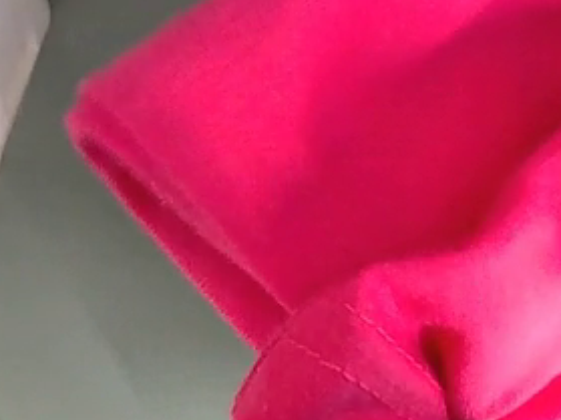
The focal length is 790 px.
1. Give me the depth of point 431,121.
Approx. 0.158 m
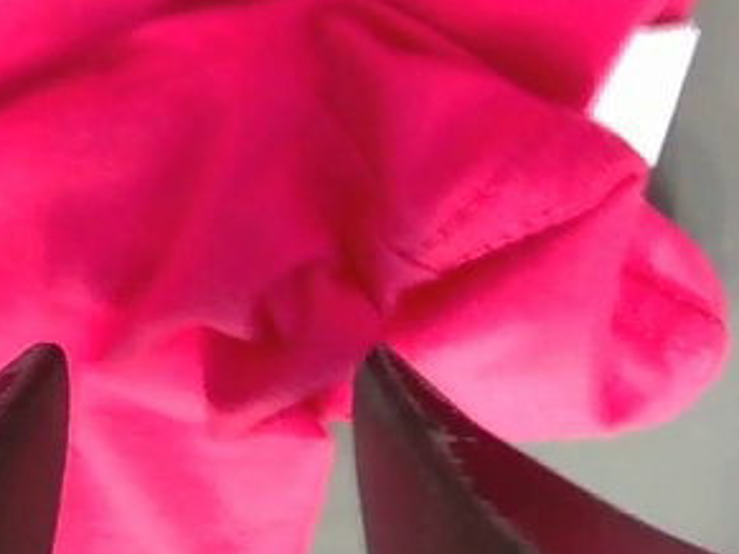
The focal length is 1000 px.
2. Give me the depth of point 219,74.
Approx. 0.148 m
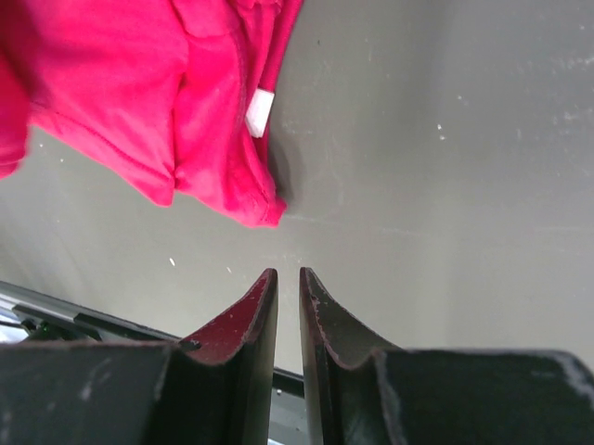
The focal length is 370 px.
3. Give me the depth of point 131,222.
Approx. 0.311 m
